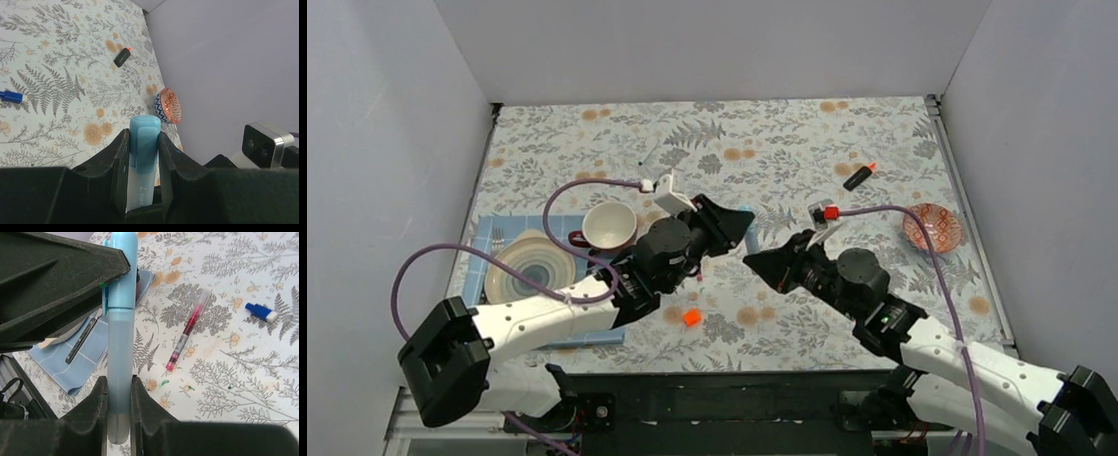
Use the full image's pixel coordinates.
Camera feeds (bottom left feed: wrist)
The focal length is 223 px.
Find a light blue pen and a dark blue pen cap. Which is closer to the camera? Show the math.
Light blue pen: at (122, 329), depth ~ 11.7 cm
Dark blue pen cap: at (262, 313), depth ~ 27.8 cm
Comparison: 11.7 < 27.8
Closer: light blue pen
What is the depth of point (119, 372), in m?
0.120
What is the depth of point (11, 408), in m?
0.466
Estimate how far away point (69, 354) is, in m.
0.489
